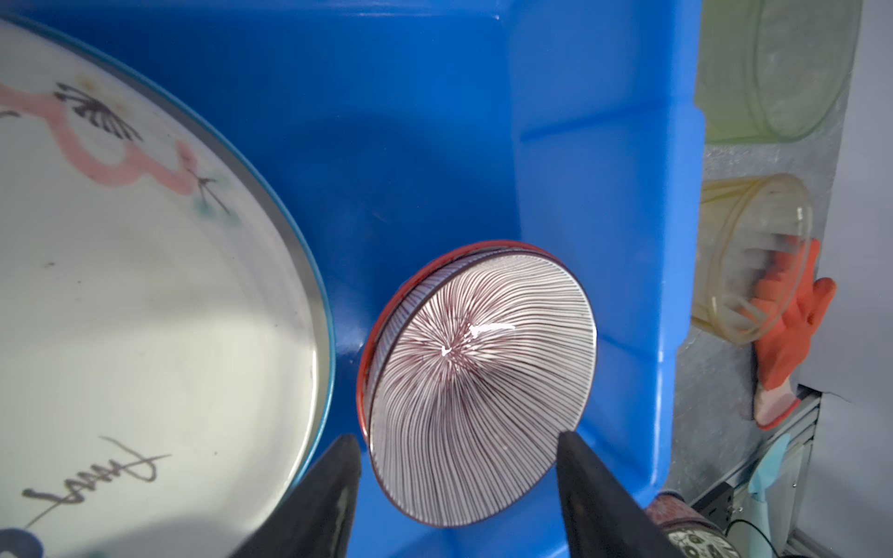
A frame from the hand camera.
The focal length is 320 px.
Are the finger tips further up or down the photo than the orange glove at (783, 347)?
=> Down
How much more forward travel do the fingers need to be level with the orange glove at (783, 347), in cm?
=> 20.8 cm
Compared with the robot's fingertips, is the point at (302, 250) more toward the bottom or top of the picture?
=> Top
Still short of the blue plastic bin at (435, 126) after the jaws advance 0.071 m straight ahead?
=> Yes
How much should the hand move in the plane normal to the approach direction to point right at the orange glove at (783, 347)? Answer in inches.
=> Right: 14.4 in; down: 5.3 in
